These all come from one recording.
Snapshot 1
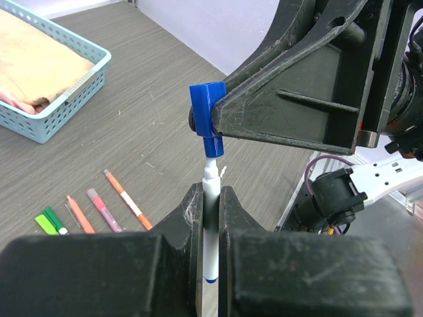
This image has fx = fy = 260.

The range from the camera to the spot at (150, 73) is 63.1 centimeters.
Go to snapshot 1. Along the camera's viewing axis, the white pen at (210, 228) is 12.7 centimeters out.
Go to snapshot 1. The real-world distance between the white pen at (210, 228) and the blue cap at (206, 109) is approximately 5.8 centimeters.
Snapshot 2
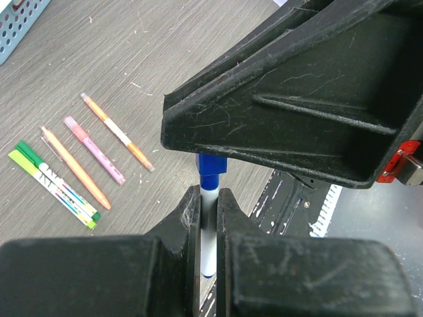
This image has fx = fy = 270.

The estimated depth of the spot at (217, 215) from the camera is 10.0 centimeters.
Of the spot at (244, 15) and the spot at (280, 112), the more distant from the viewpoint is the spot at (244, 15).
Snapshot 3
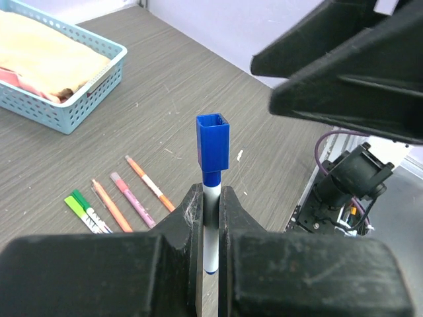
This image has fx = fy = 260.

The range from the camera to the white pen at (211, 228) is 12.9 centimeters.
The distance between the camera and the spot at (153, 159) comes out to 48.8 centimeters.
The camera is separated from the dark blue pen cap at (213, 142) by 10.8 centimeters.
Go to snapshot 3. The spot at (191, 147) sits 52.9 centimeters from the camera.
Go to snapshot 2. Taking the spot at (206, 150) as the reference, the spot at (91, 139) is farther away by 27.6 centimeters.
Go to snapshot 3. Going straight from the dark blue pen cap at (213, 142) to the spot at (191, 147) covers 42.3 centimeters.
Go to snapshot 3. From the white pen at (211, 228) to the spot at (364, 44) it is 11.0 centimeters.
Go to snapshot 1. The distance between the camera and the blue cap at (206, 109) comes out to 11.0 centimeters.
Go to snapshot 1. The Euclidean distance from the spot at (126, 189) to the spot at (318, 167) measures 46.7 centimeters.
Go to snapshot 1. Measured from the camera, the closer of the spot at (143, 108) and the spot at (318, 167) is the spot at (143, 108).
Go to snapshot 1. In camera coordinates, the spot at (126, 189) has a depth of 44.9 centimeters.
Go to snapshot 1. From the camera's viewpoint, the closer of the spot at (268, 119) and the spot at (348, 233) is the spot at (268, 119).
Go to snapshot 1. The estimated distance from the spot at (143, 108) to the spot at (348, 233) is 53.0 centimeters.
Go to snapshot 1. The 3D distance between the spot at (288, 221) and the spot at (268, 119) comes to 44.7 centimeters.
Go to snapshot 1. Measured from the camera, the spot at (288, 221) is 52.2 centimeters away.
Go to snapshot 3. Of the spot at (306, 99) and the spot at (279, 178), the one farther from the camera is the spot at (279, 178).
